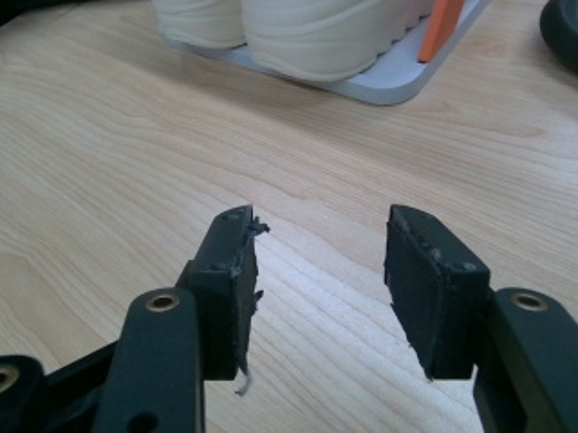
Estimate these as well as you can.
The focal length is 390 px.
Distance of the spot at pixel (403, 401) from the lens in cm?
14.7 centimeters

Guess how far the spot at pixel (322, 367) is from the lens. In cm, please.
16.1 centimeters

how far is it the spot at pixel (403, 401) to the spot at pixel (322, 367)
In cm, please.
3.3 centimeters

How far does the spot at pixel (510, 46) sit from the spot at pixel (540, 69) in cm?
2.9 centimeters

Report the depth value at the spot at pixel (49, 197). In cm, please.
26.1 centimeters

